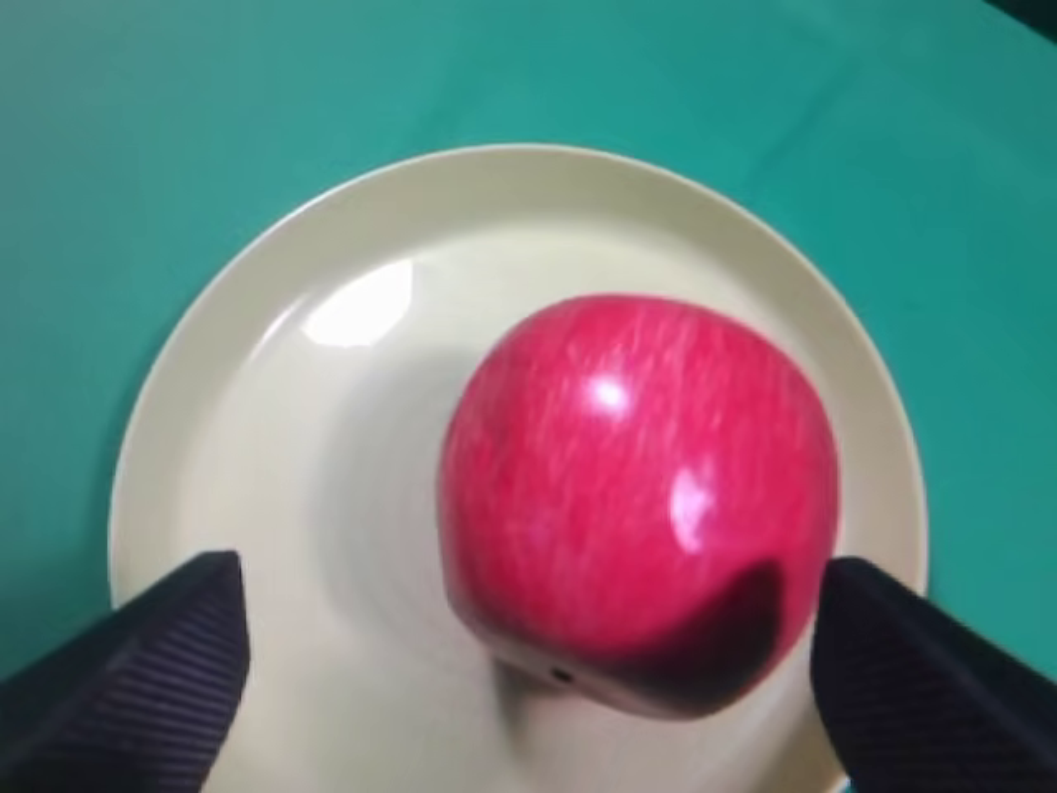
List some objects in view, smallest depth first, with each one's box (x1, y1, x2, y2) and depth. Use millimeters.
- red apple: [438, 296, 839, 717]; 110 mm
- white plate: [111, 145, 927, 793]; 209 mm

